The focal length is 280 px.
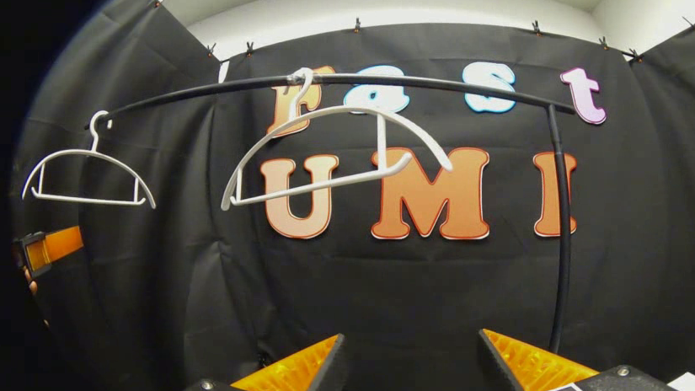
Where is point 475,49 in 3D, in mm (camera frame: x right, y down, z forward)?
(529, -773, 951)

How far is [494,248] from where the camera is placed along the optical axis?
76.6 cm

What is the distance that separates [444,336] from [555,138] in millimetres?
812

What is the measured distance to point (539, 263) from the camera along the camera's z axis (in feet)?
2.325

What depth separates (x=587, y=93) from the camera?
761mm

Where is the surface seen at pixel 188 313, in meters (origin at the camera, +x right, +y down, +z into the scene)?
(-0.664, 0.492, 0.830)

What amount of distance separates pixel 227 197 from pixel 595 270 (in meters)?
1.182

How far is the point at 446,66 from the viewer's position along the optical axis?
961 millimetres

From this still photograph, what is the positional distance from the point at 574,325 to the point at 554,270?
309mm

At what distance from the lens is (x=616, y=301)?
57.6cm

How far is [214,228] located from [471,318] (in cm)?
109.7

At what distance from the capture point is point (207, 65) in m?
1.106

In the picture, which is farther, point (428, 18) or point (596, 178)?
point (428, 18)

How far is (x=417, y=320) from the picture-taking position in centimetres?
81.9

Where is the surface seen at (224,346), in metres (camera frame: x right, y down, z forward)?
(-0.568, 0.691, 0.883)

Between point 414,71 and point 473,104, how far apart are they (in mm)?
302

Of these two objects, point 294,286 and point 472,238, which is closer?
point 472,238

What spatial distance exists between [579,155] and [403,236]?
78.8 cm

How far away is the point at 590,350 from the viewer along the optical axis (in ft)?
1.853

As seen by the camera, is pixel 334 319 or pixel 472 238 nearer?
pixel 472 238

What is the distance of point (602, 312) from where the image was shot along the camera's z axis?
0.590 m
